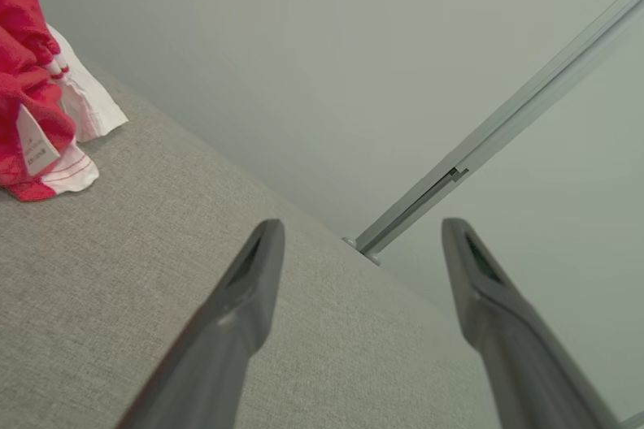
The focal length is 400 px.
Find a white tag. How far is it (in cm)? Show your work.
Location: (36, 149)
Edges: (16, 124), (46, 167)
Size in pixels = sqrt((46 - 16)**2 + (167 - 124)**2) = 52 px
Real size ~ 2.7 cm
Distance from the camera = focal length * real size / size in pixels = 400 * 2.7 / 52 = 20.8 cm
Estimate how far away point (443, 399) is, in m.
0.393
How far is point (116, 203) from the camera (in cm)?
26.9
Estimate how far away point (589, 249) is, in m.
0.881
